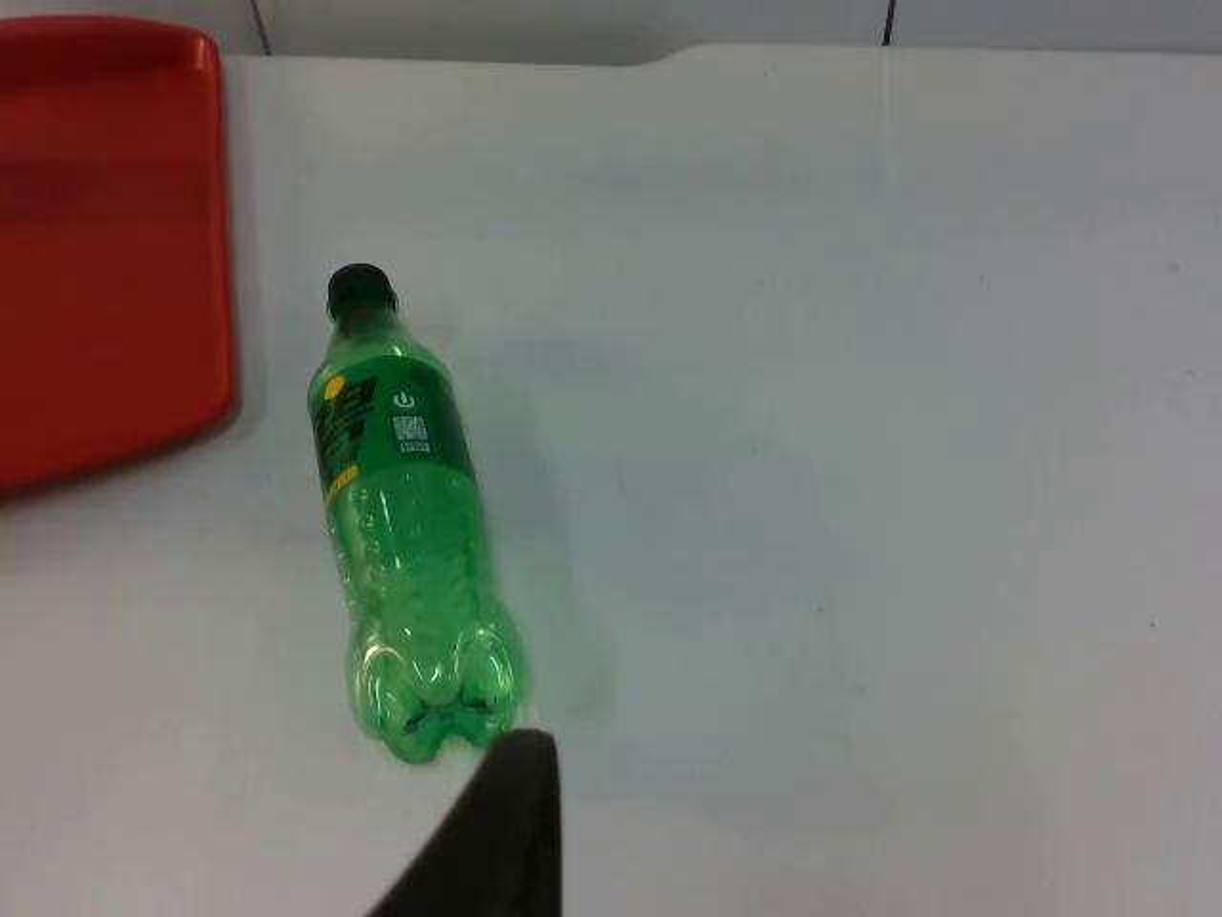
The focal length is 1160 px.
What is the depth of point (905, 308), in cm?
57.4
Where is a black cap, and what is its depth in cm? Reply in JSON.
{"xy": [359, 289], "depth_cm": 53.1}
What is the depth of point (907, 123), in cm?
67.0
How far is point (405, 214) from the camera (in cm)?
63.0
